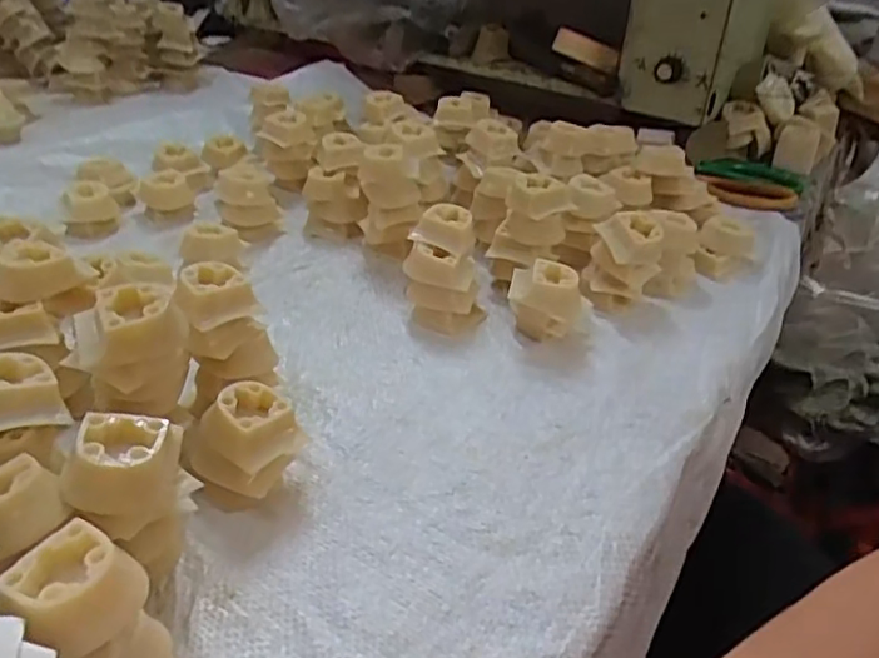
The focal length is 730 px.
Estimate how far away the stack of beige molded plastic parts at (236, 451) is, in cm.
34.6
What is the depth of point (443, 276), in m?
0.459
